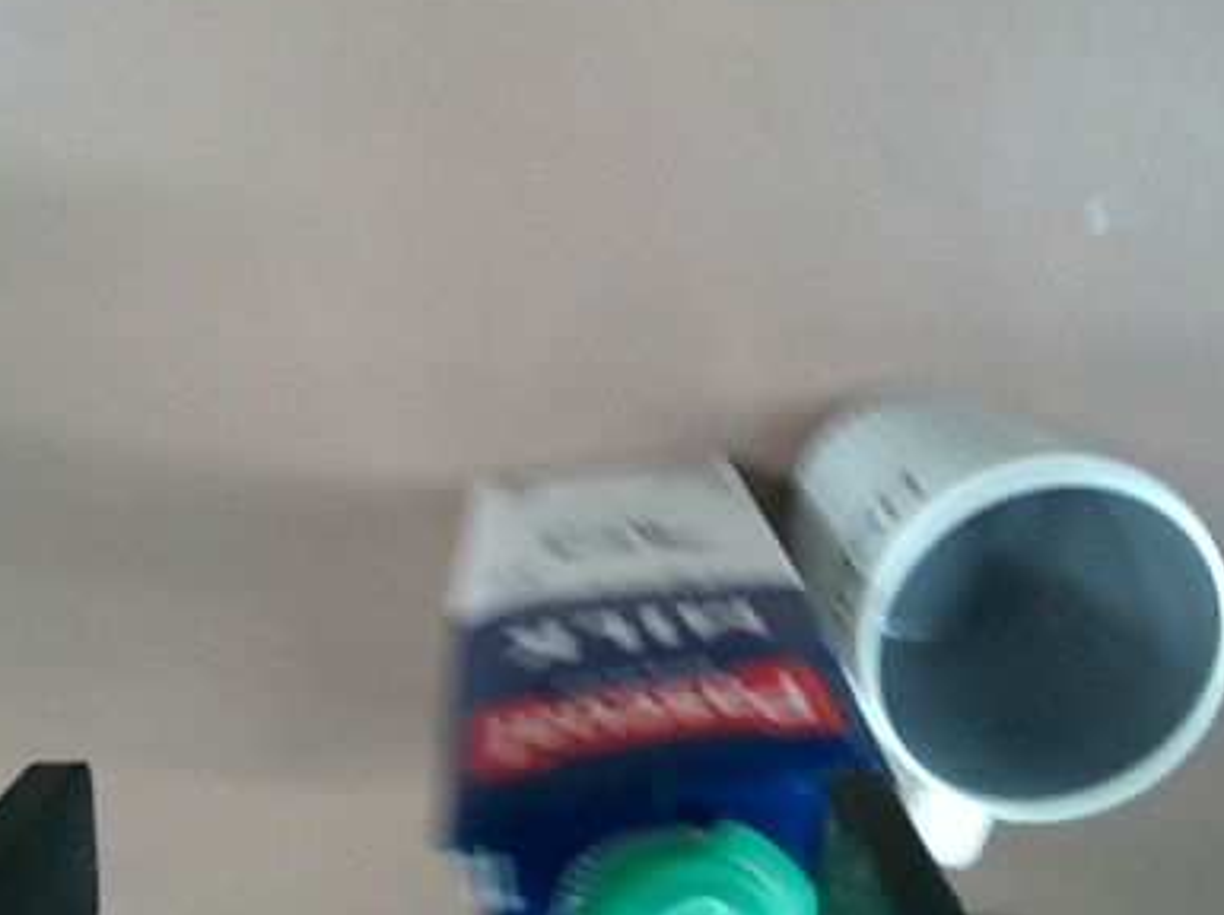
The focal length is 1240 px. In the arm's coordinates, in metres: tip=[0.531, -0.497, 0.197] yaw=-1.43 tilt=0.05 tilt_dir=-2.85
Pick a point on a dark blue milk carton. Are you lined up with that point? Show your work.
Dark blue milk carton: at (627, 719)
Spot straight below the gripper: (486, 572)
Gap right in the image ≈ 0.027 m
Gap up in the image ≈ -0.007 m
Image right, in the arm's axes = (cos(yaw), sin(yaw)) = (cos(-1.43), sin(-1.43)) = (0.140, -0.990)
Image up, in the arm's axes = (-sin(yaw), cos(yaw)) = (0.990, 0.140)
Move = gap right × image right + gap up × image up = 0.027 × (0.140, -0.990) + (-0.007) × (0.990, 0.140) = (-0.003, -0.028) m
Goal = tip + move = (0.531, -0.497) + (-0.003, -0.028) = (0.528, -0.525) m
Distance to move = √((-0.003)² + (-0.028)²) = 0.028 m
Lined up (within 0.02 m)? 0.028 ≥ 0.02, so no
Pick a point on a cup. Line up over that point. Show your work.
Cup: at (1028, 602)
Spot straight below the gripper: (486, 572)
Gap right in the image ≈ 0.146 m
Gap up in the image ≈ -0.026 m
Image right, in the arm's axes = (cos(yaw), sin(yaw)) = (cos(-1.43), sin(-1.43)) = (0.140, -0.990)
Image up, in the arm's axes = (-sin(yaw), cos(yaw)) = (0.990, 0.140)
Move = gap right × image right + gap up × image up = 0.146 × (0.140, -0.990) + (-0.026) × (0.990, 0.140) = (-0.005, -0.148) m
Goal = tip + move = (0.531, -0.497) + (-0.005, -0.148) = (0.526, -0.645) m
Distance to move = √((-0.005)² + (-0.148)²) = 0.148 m
Lined up before the move (within 0.02 m)? 0.148 ≥ 0.02, so no
